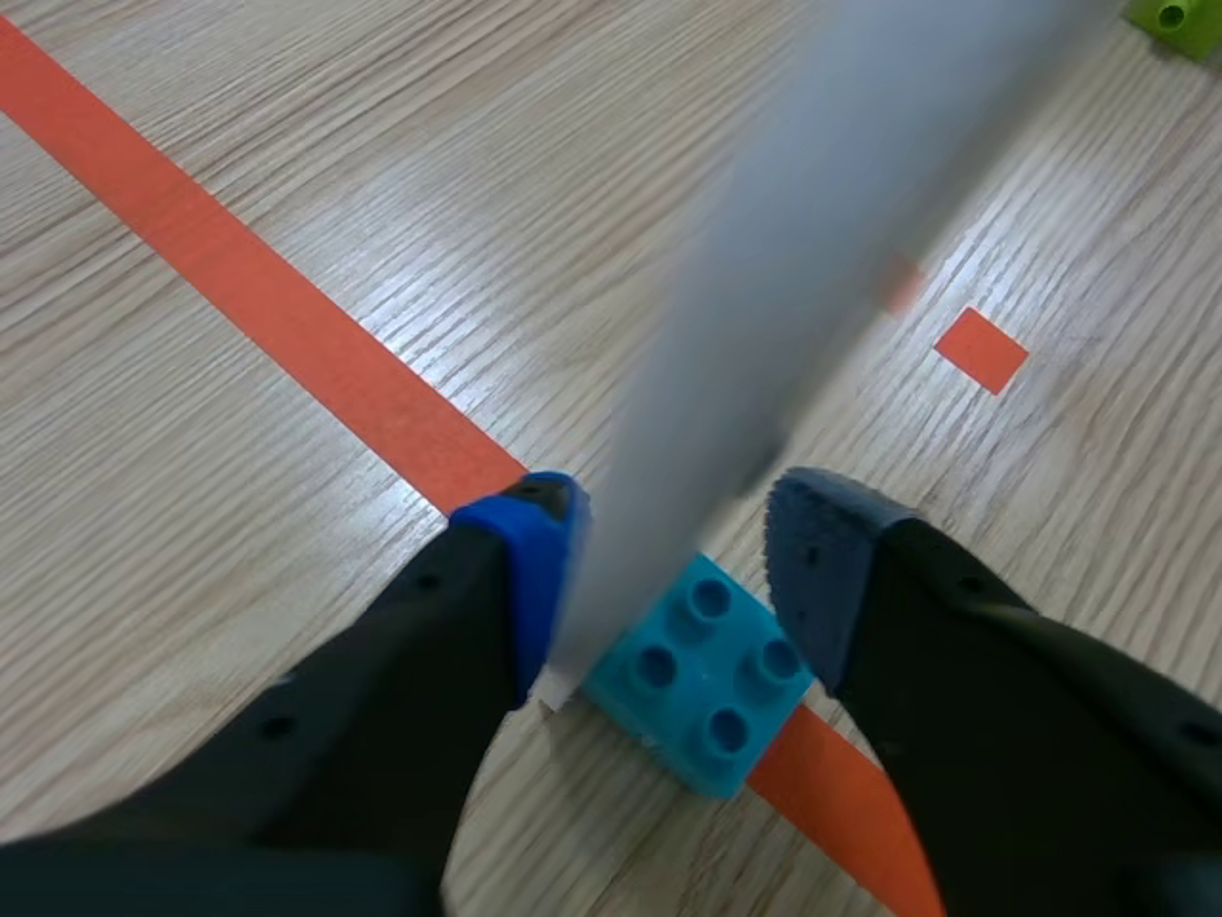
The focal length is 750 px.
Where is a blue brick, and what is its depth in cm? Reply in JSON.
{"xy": [695, 669], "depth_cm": 13.4}
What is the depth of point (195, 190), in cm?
19.0
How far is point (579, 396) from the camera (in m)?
0.18
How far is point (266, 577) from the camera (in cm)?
15.4
